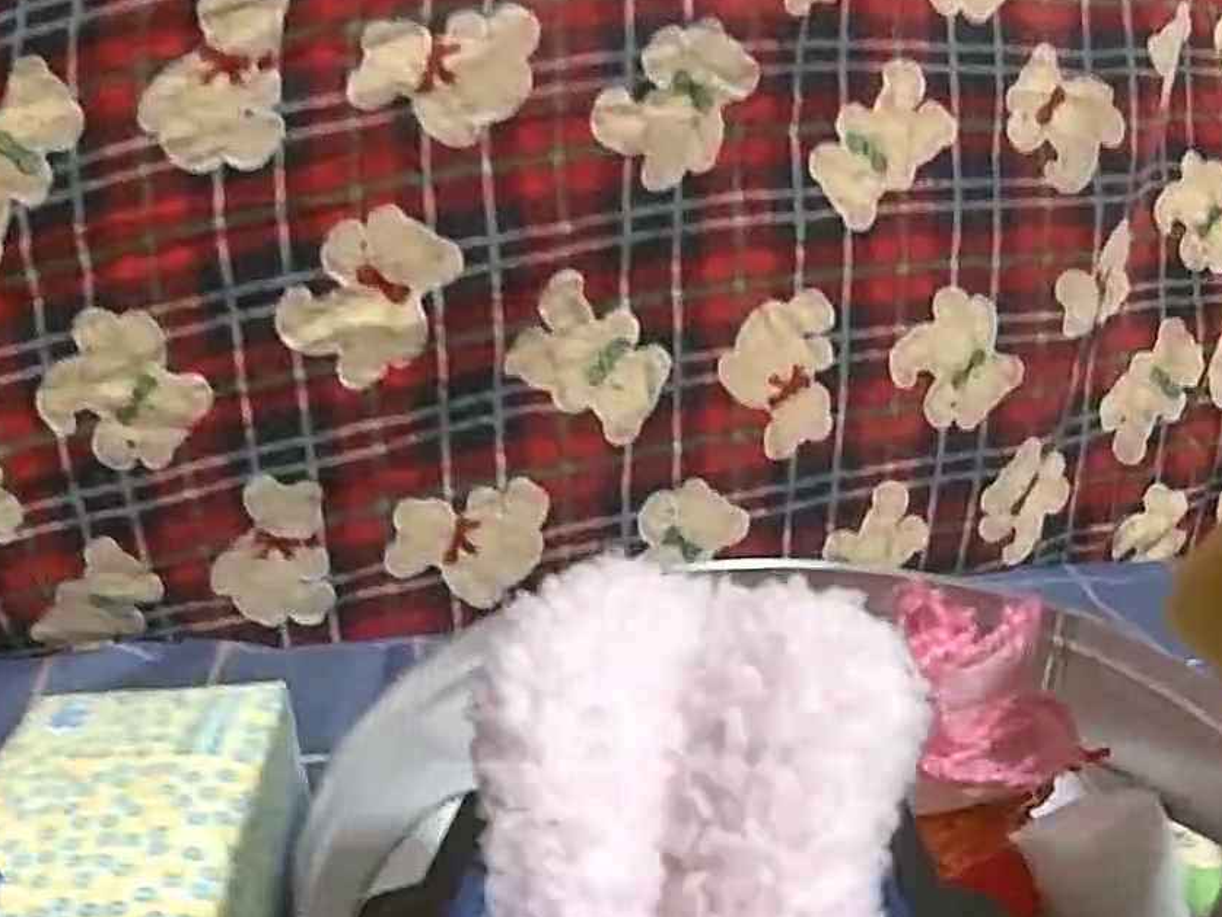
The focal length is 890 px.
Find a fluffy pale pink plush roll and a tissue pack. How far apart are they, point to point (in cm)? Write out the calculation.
Fluffy pale pink plush roll: at (693, 754), depth ≈ 10.8 cm
Tissue pack: at (110, 872), depth ≈ 16.7 cm
Gap across the image ≈ 14.0 cm
Depth gap = 16.7 − 10.8 = 5.9 cm
Distance = √(gap across the image² + depth gap²) = √(14.0² + 5.9²) = 15.2 cm
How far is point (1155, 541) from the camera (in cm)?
52.0
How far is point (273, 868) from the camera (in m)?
0.21
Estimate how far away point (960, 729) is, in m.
0.19
